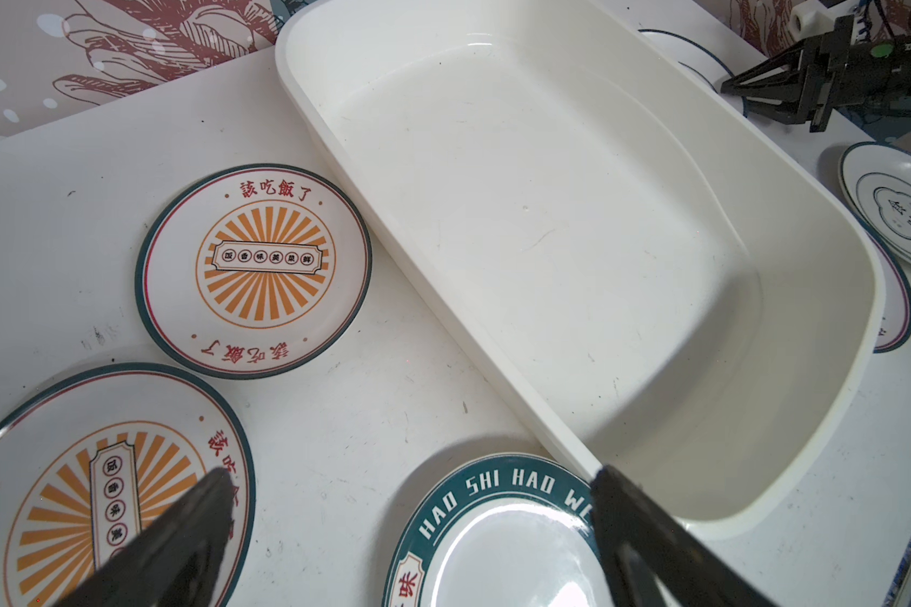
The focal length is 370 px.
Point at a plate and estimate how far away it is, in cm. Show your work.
Location: (253, 267)
Opposite edges: (136, 288), (371, 254)
Size in pixels = √((371 - 136)² + (288 - 254)²) = 237 px
Physical size ≈ 18.0 cm
Depth = focal length × physical size / size in pixels = 370 × 18.0 / 237 = 28.1 cm
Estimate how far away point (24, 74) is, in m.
0.318
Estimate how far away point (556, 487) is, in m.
0.260
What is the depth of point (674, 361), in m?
0.318
